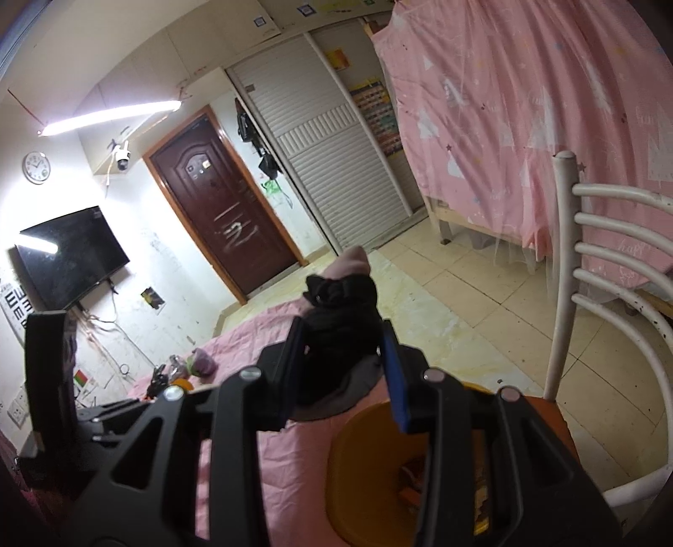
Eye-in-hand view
[INFO] point (327, 189) vs the yellow bin at (362, 463) depth delta (m): 1.7
[INFO] depth of point (257, 220) (m): 2.7
[INFO] point (270, 286) z-depth (m): 2.8
[INFO] shallower of point (406, 96) and point (207, 253): point (406, 96)
